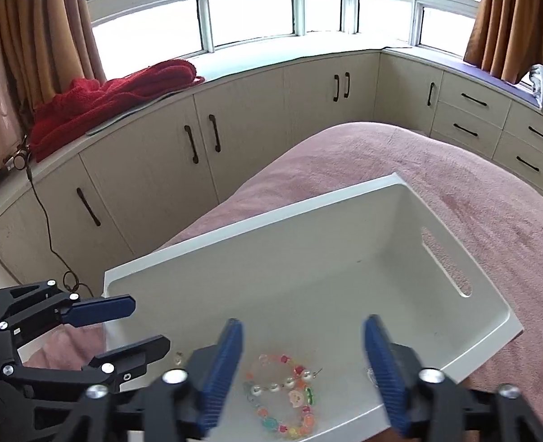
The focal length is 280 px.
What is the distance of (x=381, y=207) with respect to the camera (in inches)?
9.96

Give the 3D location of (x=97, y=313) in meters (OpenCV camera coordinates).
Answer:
(-0.127, 0.061, 0.160)

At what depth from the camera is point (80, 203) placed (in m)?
0.614

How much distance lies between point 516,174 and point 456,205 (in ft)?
3.629

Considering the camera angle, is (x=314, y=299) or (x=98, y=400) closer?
(x=98, y=400)

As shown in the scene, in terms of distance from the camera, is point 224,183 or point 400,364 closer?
point 400,364

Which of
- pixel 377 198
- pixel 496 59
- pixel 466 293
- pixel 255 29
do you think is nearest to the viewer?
pixel 466 293

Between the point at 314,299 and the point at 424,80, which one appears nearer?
the point at 314,299

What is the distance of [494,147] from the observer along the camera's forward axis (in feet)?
3.178

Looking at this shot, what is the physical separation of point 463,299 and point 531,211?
27.8cm

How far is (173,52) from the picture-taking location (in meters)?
1.173

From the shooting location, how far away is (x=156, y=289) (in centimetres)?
22.5

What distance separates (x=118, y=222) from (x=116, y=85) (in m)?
0.427

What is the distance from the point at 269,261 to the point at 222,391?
0.171 m

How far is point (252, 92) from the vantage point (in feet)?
2.779

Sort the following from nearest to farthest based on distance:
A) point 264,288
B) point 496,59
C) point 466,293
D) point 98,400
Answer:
1. point 98,400
2. point 466,293
3. point 264,288
4. point 496,59

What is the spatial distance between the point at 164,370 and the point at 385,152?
1.431 feet

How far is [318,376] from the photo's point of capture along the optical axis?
218mm

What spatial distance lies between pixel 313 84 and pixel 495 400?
3.756ft

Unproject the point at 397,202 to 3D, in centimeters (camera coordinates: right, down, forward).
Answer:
(12.3, -2.0, 25.2)

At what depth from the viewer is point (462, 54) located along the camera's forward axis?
4.140 feet

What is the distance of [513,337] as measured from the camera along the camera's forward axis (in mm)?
122

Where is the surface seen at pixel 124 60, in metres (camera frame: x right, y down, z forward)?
(-0.718, -0.779, 1.024)
